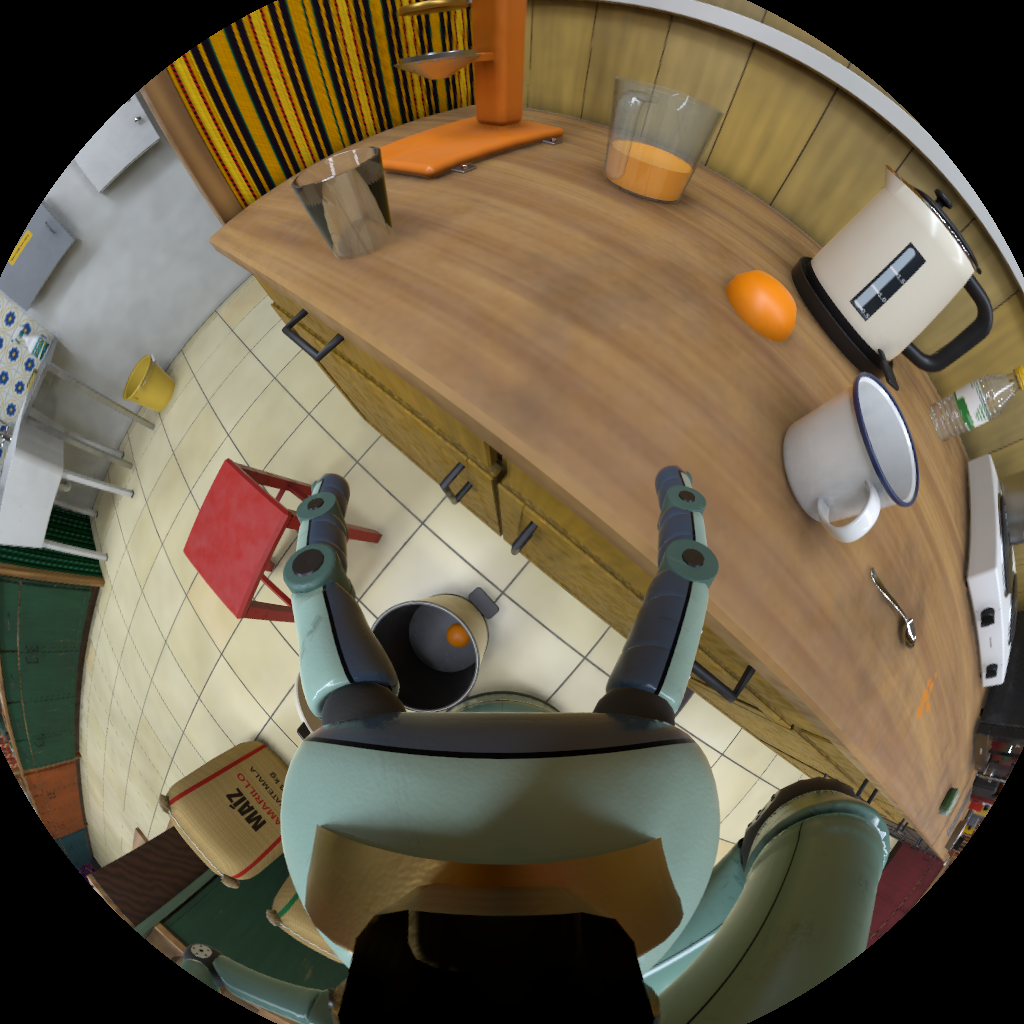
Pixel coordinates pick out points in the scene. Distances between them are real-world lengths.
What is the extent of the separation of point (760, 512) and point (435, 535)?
3.119ft

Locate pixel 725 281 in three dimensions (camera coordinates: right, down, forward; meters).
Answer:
(0.202, -0.218, 0.224)

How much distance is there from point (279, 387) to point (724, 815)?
8.664 ft

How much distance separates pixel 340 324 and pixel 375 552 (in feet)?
2.983

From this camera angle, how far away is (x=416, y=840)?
0.018 meters

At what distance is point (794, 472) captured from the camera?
17.5 cm

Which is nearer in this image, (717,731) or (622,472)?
(622,472)

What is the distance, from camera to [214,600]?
968mm

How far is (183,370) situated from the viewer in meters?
1.191

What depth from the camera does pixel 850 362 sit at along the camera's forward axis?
0.216m

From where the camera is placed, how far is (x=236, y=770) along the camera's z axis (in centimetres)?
61.8

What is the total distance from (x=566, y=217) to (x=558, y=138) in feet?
1.028

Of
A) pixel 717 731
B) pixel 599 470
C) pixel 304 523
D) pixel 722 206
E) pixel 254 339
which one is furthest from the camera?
pixel 254 339

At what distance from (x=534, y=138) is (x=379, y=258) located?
1.153ft

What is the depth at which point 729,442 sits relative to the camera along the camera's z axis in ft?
0.620

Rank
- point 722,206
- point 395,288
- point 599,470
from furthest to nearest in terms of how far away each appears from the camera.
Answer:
point 722,206 → point 395,288 → point 599,470

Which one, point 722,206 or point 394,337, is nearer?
point 394,337

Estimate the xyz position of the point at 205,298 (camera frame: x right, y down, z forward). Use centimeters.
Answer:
(-186.5, -129.9, 115.7)

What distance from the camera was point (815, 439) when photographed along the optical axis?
15.2 cm

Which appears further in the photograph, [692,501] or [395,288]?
[395,288]

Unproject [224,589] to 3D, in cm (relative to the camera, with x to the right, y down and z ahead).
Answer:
(-64.2, 17.3, 55.3)

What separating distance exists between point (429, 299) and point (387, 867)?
269 mm

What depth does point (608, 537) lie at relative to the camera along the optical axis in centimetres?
20.0
